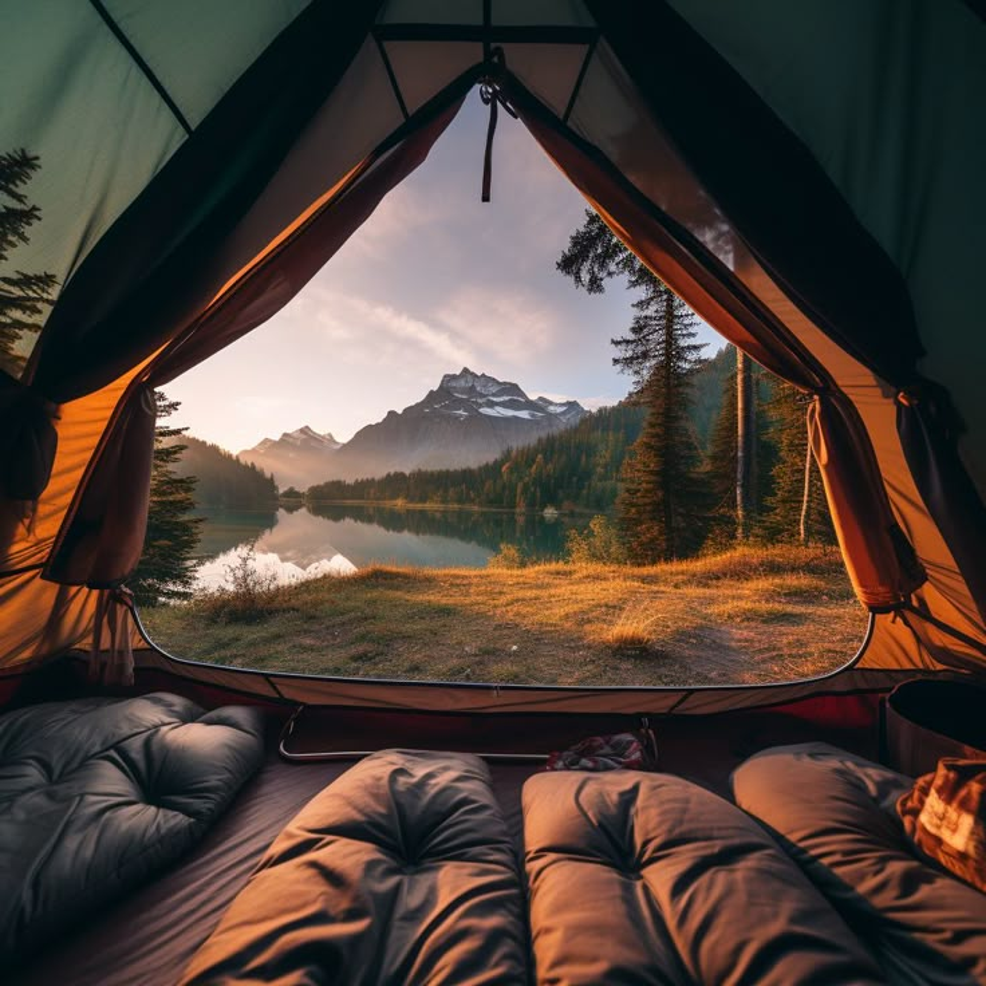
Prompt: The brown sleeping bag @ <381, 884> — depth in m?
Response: It's roughly 0.891 metres from the lens.

